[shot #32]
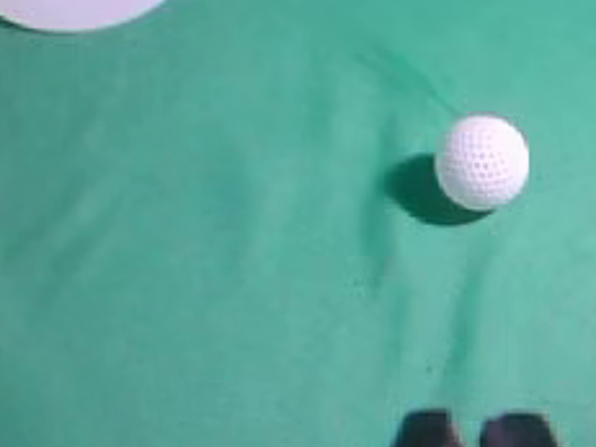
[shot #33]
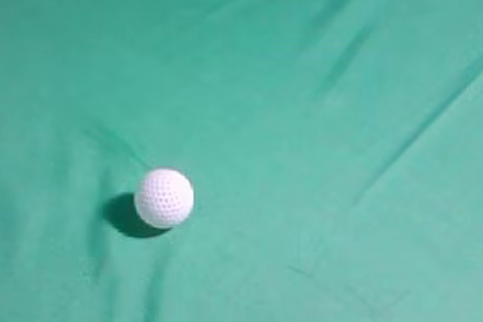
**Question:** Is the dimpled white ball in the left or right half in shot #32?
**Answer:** right

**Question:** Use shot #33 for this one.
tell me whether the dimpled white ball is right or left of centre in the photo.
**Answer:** left

